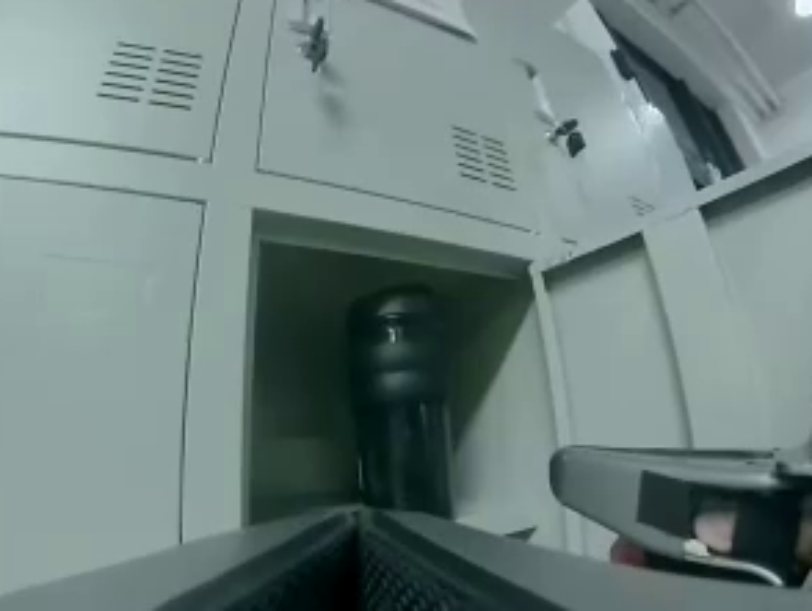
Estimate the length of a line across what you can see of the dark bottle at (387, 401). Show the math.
Physical size ≈ 7.5 cm
Edge pixels: (352, 402), (446, 400)
Size in the image = √((446 − 352)² + (402 − 400)²) = 94 px
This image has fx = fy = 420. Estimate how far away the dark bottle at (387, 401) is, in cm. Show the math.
Distance from the camera = focal length × physical size ÷ size in the image = 420 × 7.5 ÷ 94 = 33.5 cm
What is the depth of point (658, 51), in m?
3.650
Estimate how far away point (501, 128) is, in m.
0.407
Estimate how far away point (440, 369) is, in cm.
33.0
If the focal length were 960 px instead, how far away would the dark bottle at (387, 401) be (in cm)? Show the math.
Distance from the camera = focal length × physical size ÷ size in the image = 960 × 7.5 ÷ 94 = 76.6 cm
